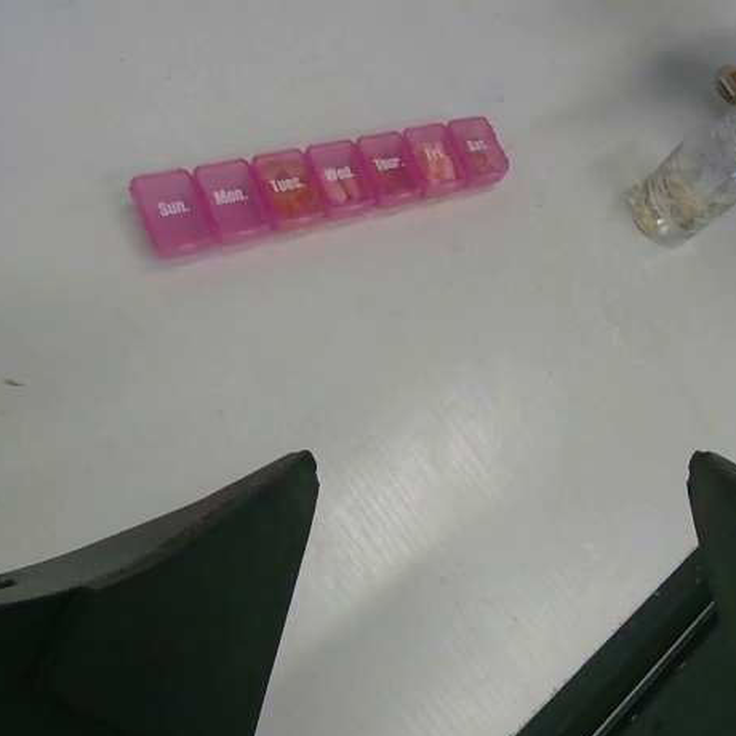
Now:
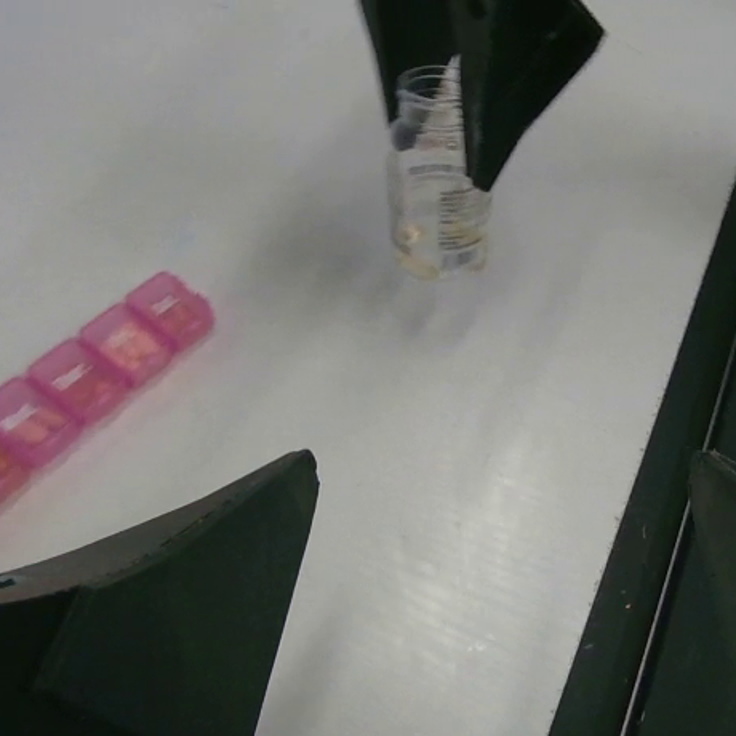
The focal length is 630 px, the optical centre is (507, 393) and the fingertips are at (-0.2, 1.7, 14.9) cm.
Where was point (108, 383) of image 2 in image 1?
[408, 184]
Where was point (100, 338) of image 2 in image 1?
[416, 144]
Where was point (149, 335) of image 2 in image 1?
[452, 163]
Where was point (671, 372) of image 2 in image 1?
out of view
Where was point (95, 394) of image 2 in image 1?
[396, 188]
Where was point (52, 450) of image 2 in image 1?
[347, 213]
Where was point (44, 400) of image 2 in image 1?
[360, 170]
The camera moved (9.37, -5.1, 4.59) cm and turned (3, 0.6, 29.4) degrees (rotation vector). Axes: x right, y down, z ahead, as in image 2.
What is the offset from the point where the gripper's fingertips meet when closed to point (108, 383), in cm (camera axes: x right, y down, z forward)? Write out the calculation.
Match in image 1: (408, 184)
Lens distortion: small
Corrected for the turn = (408, 184) rotated by (-3, -0.6, -29.4) degrees = (322, 294)
Disparity in x = 322 − 108 = 214 px
Pixels from centre = 322 − 507 = -185 px
Depth = (focal length × move right − pixels from centre × move ahead) ÷ disparity = (630 × 9.37 − (-185) × 4.59) ÷ 214 = (5903.1 − (-849.15)) ÷ 214 = 6752.25 ÷ 214 = 31.6 cm
Right of the camera ≈ -20.3 cm
Down from the camera ≈ -0.5 cm
Offset = (right, down, depth) − fingertips = (-20.3, -0.5, 31.6) − (-0.2, 1.7, 14.9) = (-20.1, -2.2, 16.7) cm
Is that point where the fingertips would close? no
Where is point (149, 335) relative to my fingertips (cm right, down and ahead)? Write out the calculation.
Match in image 1: (452, 163)
Lens distortion: small
Corrected for the turn = (452, 163) rotated by (-3, -0.6, -29.4) degrees = (350, 255)
Disparity in x = 350 − 149 = 201 px
Pixels from centre = 350 − 507 = -157 px
Depth = (focal length × move right − pixels from centre × move ahead) ÷ disparity = (630 × 9.37 − (-157) × 4.59) ÷ 201 = (5903.1 − (-720.63)) ÷ 201 = 6623.73 ÷ 201 = 33.0 cm
Right of the camera ≈ -19.0 cm
Down from the camera ≈ -3.1 cm
Offset = (right, down, depth) − fingertips = (-19.0, -3.1, 33.0) − (-0.2, 1.7, 14.9) = (-18.8, -4.8, 18.1) cm
Is that point where the fingertips would close? no
